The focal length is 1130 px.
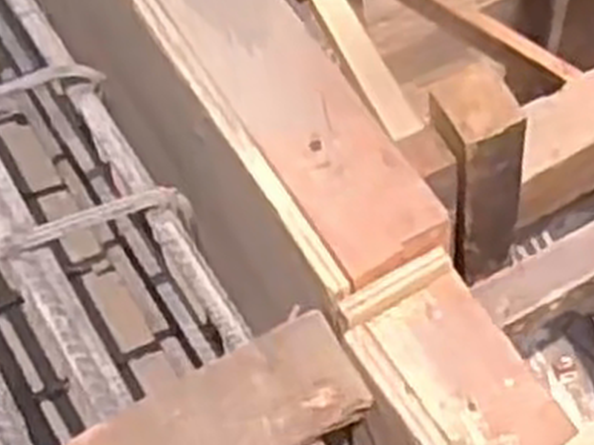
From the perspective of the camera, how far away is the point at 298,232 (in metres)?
0.549

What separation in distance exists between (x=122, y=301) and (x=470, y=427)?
1.743 ft

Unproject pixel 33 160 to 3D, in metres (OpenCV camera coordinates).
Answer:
(-0.237, -0.056, 1.075)

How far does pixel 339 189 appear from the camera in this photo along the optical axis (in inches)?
22.00

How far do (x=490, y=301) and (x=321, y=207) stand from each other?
1.474ft

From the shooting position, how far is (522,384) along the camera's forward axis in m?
0.508

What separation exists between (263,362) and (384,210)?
9.4 centimetres

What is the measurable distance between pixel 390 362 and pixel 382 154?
11.2cm

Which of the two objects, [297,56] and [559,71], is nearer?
[297,56]

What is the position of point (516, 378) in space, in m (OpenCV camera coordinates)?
(0.100, 0.071, 0.509)

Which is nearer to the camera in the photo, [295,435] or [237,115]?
[295,435]

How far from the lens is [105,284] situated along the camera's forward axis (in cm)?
98.8

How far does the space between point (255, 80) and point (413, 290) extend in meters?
0.144

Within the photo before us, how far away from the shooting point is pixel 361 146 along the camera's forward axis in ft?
1.874

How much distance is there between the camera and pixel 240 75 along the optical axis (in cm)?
59.9

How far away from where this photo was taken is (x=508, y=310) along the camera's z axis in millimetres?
969

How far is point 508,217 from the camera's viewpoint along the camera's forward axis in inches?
34.98

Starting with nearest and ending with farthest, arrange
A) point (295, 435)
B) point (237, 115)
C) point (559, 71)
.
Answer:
point (295, 435) < point (237, 115) < point (559, 71)

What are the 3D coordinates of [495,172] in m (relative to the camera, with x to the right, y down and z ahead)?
(0.147, -0.037, 0.832)

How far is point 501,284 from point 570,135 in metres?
0.183

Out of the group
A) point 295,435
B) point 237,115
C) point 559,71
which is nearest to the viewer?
point 295,435

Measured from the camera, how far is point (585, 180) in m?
1.091

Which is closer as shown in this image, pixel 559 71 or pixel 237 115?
pixel 237 115
